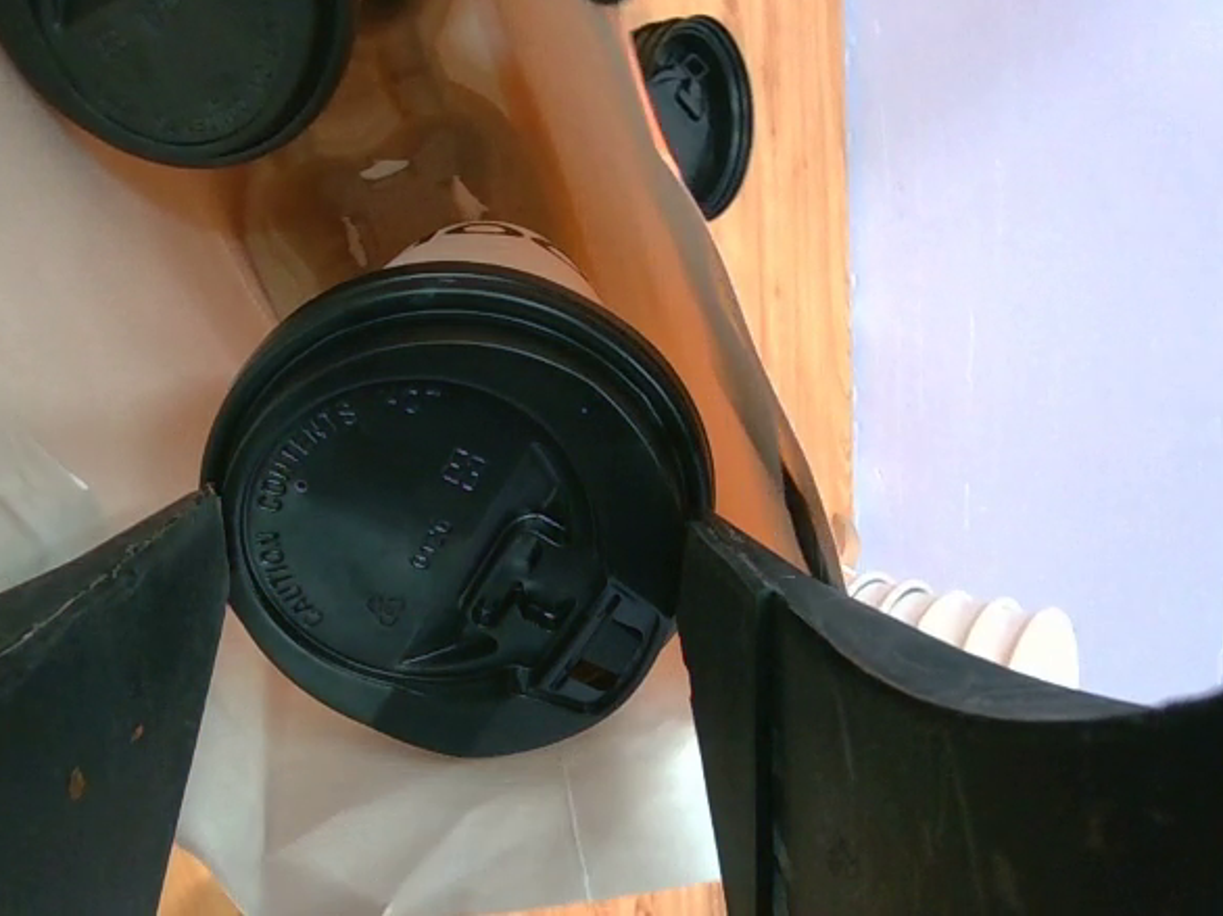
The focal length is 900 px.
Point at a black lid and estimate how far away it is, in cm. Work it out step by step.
Position in the image: (172, 19)
Edges: (1, 40), (349, 40)
Apparent size = 349 - 1 = 348 px
True size ≈ 8.2 cm
Depth = focal length · true size / apparent size = 900 · 8.2 / 348 = 21.2 cm
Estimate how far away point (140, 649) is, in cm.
11.0
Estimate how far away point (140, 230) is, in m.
0.26
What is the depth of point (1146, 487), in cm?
55.9
